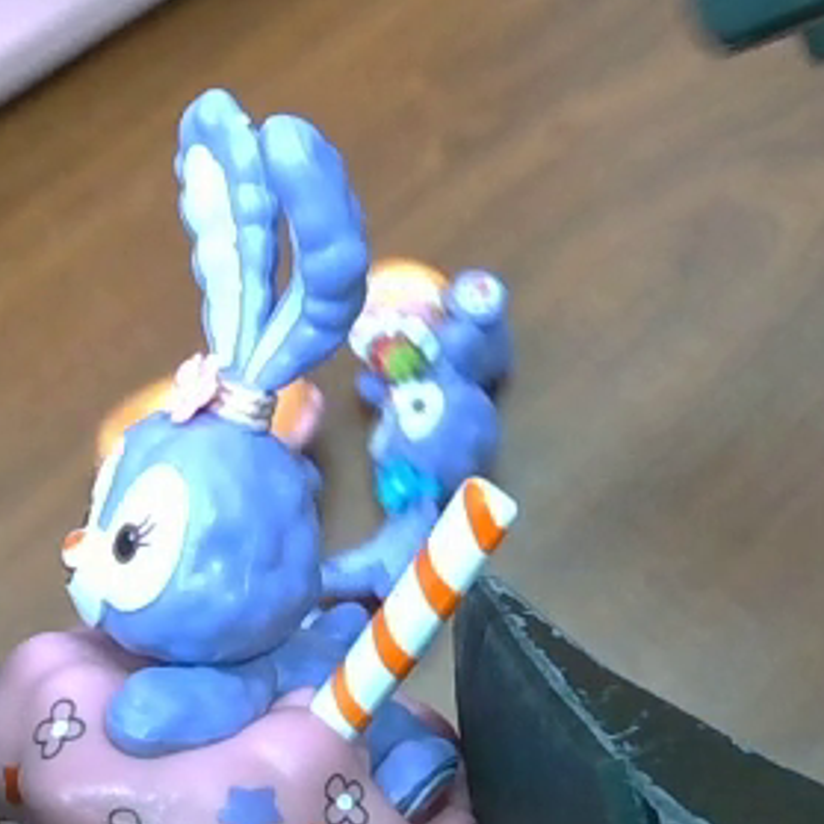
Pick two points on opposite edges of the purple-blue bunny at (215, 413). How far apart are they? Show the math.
Physical span ≈ 7.4 cm
Opposite edges: (212, 740), (218, 93)
Span in pixels = √((218 - 212)² + (740 - 93)²) = 647 px
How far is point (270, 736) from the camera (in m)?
0.114
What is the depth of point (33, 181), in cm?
38.6
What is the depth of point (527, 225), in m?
0.348
